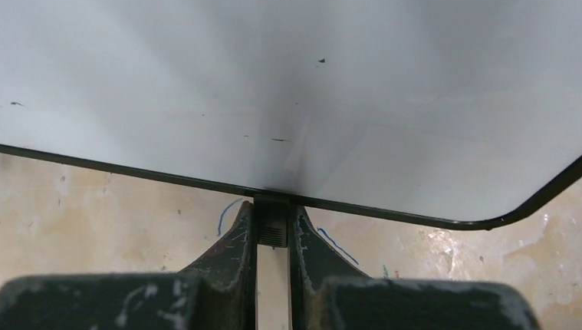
Given 1 inch, is pixel (x=581, y=123) nearer the camera than that?

No

Distance between pixel (x=139, y=37) and pixel (x=44, y=33) please
No need to be exact. Use a full sentence.

Taking depth into account, pixel (x=139, y=37) and pixel (x=44, y=33) are 1 inch apart.

distance from camera to pixel (x=44, y=33)? No need to be exact. Tell me briefly.

The depth at pixel (x=44, y=33) is 3 inches.

Pixel (x=235, y=229) — depth? No need to be exact. Tell me briefly.

Pixel (x=235, y=229) lies at roughly 4 inches from the camera.

Between pixel (x=205, y=56) and pixel (x=478, y=177), which is further from where the shot was taken? Use a full sentence.

Ranking pixel (x=478, y=177) and pixel (x=205, y=56) by depth, the farther comes out as pixel (x=478, y=177).

i need the depth for pixel (x=47, y=66)
No need to be exact. Tell me briefly.

The distance from the camera to pixel (x=47, y=66) is 4 inches.

Work out how far pixel (x=478, y=177) is from pixel (x=205, y=56). No need to be exact. Use a full sentence.

The vector from pixel (x=478, y=177) to pixel (x=205, y=56) has a length of 4 inches.

